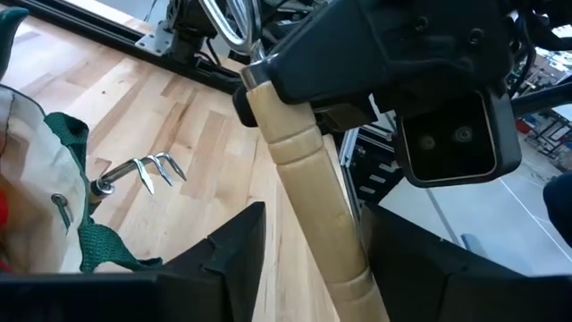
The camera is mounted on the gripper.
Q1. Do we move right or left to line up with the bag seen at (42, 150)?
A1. Left

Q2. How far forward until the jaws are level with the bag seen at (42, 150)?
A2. 76 millimeters

